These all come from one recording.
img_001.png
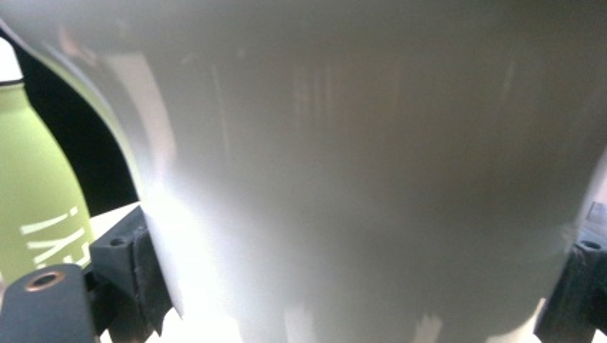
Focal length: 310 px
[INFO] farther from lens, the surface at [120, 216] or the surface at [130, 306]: surface at [120, 216]
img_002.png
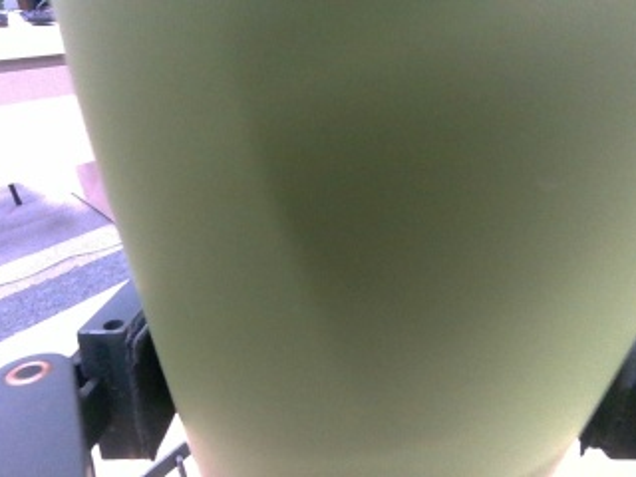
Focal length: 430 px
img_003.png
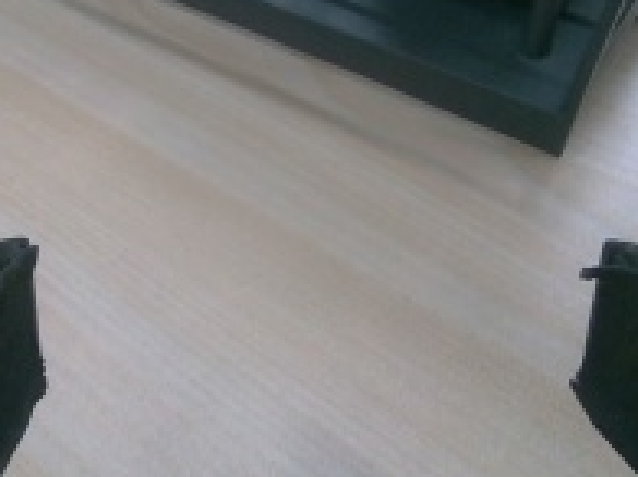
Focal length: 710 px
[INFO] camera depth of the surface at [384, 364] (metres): 0.158
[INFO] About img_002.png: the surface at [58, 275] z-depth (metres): 1.480
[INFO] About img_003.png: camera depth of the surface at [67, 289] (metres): 0.167
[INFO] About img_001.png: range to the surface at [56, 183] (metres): 0.248
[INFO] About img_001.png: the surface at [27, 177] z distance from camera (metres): 0.231
